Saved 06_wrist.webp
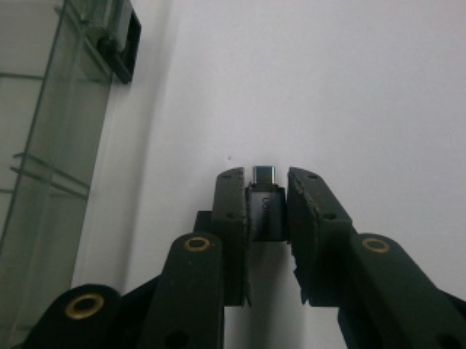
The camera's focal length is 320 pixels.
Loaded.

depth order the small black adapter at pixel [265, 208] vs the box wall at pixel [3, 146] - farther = The box wall.
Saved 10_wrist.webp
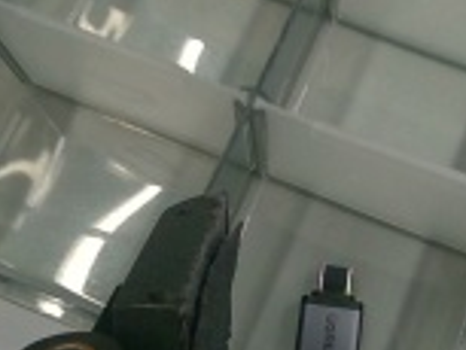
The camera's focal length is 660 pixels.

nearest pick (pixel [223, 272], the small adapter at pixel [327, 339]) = Pixel [223, 272].
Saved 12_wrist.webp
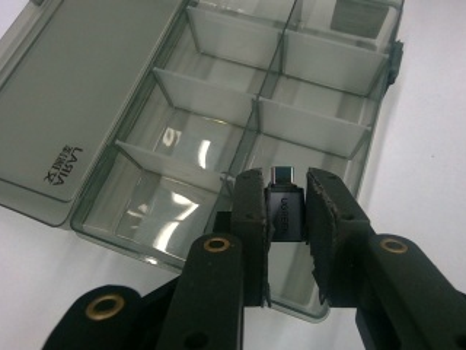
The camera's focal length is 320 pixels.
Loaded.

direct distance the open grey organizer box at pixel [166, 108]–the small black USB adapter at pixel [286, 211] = 15.7 cm.
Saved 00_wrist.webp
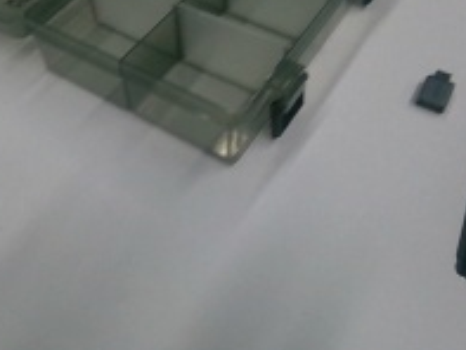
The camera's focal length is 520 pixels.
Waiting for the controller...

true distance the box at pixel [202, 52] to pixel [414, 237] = 13.8 cm.
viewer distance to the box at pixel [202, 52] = 27.4 cm.
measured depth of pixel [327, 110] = 27.7 cm.
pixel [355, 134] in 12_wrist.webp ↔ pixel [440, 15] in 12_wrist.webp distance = 15.2 cm.
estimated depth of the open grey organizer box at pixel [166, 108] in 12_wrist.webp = 22.2 cm.
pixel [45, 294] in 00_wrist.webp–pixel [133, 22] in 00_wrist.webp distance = 15.7 cm.
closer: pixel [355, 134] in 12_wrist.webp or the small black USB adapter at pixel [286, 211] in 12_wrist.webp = The small black USB adapter at pixel [286, 211] in 12_wrist.webp.
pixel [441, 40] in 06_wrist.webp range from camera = 14.0 cm.
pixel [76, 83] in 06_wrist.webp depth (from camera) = 10.0 cm.
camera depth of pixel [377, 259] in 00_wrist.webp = 23.4 cm.
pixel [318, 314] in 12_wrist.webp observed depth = 14.1 cm.
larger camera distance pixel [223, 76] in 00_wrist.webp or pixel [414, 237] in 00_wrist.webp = Pixel [223, 76] in 00_wrist.webp.
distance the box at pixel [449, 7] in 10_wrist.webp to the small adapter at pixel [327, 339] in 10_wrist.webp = 8.3 cm.
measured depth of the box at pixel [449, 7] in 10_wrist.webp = 15.4 cm.
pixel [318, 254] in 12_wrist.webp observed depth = 8.1 cm.
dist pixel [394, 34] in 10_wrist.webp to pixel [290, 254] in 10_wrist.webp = 6.4 cm.
